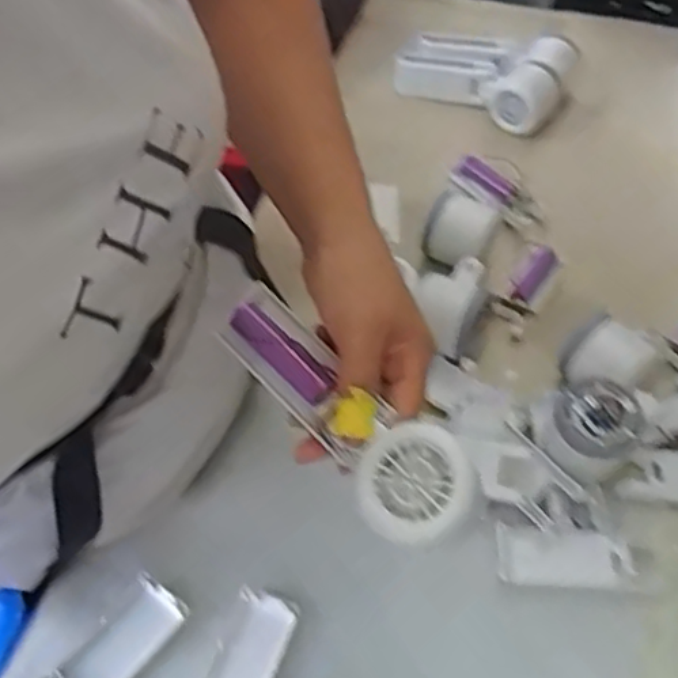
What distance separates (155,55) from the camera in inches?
10.85

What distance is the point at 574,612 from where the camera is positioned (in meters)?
0.48

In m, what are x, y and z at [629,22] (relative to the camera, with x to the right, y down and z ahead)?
(0.347, -0.376, 0.915)

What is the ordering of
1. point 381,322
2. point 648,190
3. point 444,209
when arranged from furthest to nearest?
point 648,190 > point 444,209 > point 381,322

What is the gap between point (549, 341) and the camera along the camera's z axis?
2.053 feet

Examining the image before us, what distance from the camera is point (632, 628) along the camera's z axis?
46.9 centimetres

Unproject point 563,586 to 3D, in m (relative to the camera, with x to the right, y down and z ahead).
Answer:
(0.146, 0.161, 0.493)

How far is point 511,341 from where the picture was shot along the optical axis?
62.1 cm

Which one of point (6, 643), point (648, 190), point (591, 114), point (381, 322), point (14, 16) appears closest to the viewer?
point (14, 16)

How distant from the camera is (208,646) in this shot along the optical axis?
46.8 centimetres

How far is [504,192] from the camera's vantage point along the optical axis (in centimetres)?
71.8

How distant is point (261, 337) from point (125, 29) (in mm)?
184

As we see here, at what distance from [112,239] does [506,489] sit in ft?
1.10

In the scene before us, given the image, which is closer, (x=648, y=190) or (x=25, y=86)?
(x=25, y=86)

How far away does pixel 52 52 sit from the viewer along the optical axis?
0.805 ft

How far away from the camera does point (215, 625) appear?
0.47 metres

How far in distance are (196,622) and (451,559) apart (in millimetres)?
166

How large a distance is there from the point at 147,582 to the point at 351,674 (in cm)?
13.9

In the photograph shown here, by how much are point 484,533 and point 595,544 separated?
0.08 metres

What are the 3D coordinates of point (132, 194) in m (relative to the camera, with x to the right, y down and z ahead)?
(-0.072, -0.050, 0.276)

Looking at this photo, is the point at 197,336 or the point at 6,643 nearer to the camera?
the point at 197,336

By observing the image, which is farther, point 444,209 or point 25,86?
point 444,209

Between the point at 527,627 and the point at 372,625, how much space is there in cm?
9.7
